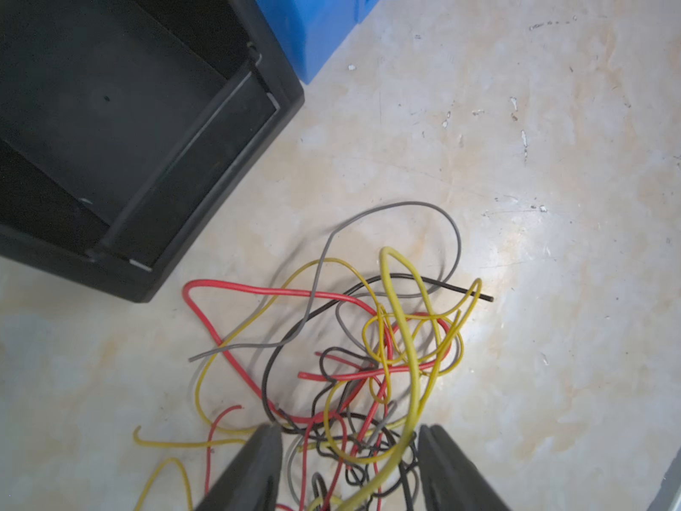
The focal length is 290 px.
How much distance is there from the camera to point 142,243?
11.7 centimetres

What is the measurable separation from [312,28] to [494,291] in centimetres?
15.6

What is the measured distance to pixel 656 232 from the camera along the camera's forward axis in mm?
185

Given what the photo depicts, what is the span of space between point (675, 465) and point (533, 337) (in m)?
0.127

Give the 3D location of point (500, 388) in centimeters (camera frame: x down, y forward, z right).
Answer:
(7.4, 16.7, 9.6)

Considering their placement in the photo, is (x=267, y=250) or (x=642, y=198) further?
(x=642, y=198)

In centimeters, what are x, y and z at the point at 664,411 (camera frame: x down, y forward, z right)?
(9.4, 17.7, 20.9)

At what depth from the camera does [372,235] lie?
16.6cm

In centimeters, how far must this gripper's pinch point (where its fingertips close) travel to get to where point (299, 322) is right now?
6.9

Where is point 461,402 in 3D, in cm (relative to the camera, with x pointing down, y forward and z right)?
(8.1, 16.4, 7.1)

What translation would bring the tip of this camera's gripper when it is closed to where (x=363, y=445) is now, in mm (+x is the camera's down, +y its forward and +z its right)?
(42, 58, 12)

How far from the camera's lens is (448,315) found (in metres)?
0.166

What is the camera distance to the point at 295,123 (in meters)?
0.166

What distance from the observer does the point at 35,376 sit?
0.143 metres

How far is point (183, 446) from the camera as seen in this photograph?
0.147 metres

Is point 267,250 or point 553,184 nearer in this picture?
point 267,250

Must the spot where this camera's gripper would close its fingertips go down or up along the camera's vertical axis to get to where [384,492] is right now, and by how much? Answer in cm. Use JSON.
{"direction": "down", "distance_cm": 6.9}

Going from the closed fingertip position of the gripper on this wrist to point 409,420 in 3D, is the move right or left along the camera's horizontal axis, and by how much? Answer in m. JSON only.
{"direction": "right", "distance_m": 0.022}

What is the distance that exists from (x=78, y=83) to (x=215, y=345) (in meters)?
0.145

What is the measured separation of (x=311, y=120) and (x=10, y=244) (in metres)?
0.134

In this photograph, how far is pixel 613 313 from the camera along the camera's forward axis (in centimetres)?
17.8

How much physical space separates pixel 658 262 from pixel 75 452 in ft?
1.171

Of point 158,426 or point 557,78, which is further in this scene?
point 557,78

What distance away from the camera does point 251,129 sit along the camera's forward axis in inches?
5.05

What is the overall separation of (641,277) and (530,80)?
137 millimetres
